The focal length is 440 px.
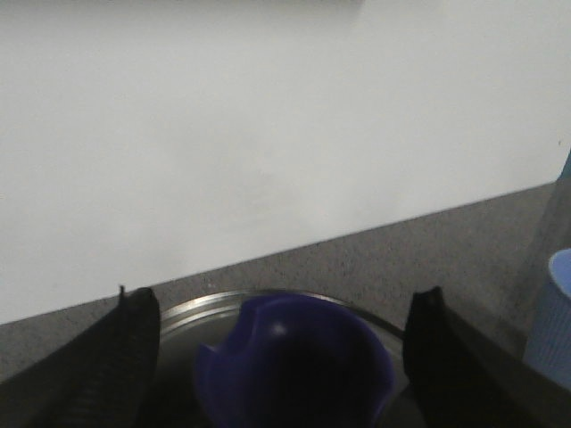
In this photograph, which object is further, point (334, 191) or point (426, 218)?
point (426, 218)

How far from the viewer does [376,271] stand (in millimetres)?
472

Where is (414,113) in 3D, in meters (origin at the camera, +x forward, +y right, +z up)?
(0.472, 0.137, 0.089)

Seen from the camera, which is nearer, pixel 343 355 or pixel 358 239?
pixel 343 355

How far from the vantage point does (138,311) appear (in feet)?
0.318

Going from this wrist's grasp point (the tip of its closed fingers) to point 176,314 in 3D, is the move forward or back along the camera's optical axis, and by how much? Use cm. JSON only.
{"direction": "forward", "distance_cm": 9.4}

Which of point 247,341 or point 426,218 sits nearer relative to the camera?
point 247,341

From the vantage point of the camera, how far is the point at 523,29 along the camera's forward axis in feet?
1.584

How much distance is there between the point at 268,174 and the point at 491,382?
1.185 ft

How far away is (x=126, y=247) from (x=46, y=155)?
10.8cm

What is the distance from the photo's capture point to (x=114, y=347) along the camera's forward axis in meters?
0.085

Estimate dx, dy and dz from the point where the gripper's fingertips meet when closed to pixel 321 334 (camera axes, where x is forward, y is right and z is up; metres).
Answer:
(0.035, 0.013, -0.015)

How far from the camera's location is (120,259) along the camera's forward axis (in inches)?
15.83

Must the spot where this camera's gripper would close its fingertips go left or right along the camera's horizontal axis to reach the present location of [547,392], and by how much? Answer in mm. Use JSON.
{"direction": "right", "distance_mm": 42}

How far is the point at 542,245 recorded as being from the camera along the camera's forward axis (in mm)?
526

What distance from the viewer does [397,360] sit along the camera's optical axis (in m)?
0.199

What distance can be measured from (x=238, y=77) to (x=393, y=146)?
0.201 m

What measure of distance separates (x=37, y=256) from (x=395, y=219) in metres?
0.389

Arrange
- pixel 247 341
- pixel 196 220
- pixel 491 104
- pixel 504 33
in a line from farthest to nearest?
pixel 491 104, pixel 504 33, pixel 196 220, pixel 247 341

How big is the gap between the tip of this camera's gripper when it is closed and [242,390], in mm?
33

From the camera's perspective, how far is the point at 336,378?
0.464ft

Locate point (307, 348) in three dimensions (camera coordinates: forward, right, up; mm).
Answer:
(149, 7, -51)

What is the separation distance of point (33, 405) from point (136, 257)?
1.182ft

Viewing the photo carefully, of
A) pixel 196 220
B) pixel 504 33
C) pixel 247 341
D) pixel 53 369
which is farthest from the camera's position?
pixel 504 33

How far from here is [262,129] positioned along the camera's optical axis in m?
0.400

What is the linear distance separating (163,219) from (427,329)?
334 millimetres

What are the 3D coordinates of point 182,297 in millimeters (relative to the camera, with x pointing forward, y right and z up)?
(420, -99, -96)
